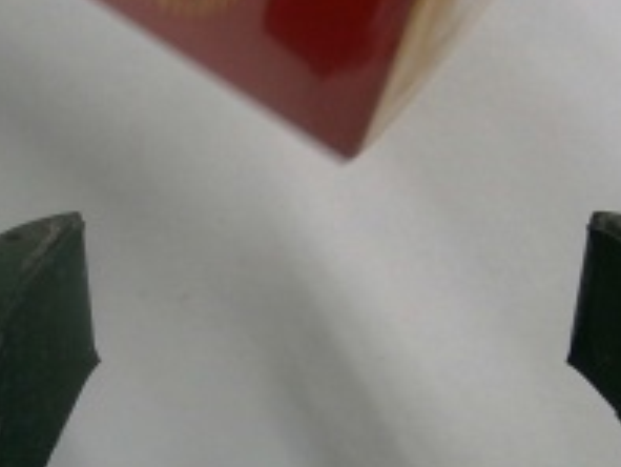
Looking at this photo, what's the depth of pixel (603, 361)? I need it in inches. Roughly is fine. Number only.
4

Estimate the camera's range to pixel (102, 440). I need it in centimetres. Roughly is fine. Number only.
16

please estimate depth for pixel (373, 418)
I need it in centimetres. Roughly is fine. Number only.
16

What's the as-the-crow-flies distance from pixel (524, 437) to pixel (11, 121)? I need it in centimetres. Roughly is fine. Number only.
16

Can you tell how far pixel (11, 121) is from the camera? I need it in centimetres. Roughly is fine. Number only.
19

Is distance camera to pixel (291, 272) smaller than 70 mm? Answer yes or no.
no

